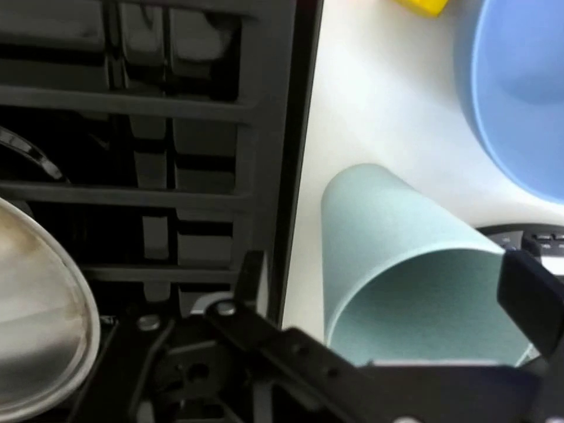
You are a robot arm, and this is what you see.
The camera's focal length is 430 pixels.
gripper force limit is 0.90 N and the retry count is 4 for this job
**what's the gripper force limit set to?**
0.90 N

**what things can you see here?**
a pale green cup on its side, a blue round container, a bit of something yellow, a round metal item, a black slatted rack and part of a black object with buttons.

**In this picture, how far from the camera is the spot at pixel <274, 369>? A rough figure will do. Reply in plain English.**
The spot at pixel <274, 369> appears at a camera distance of 88mm.

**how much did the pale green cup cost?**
i can't tell the price of the cup from a photo.

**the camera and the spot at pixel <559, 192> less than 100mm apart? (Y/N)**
N

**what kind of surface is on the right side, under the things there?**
a plain white surface

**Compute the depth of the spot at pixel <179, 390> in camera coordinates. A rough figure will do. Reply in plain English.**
Measured from the camera, the spot at pixel <179, 390> is 114mm away.

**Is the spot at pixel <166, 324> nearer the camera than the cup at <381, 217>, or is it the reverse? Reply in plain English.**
Of the spot at pixel <166, 324> and the cup at <381, 217>, the one in front from the camera's view is the spot at pixel <166, 324>.

